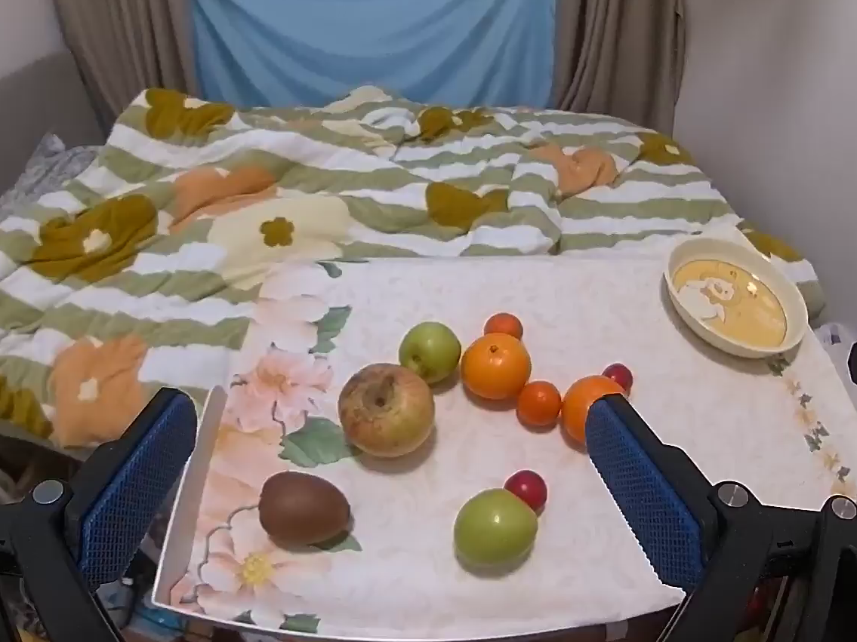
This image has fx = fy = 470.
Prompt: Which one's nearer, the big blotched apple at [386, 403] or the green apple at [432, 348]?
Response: big blotched apple

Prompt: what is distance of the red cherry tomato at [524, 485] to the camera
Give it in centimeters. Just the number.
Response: 29.4

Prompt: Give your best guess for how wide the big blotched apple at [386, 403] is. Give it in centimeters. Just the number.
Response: 6.9

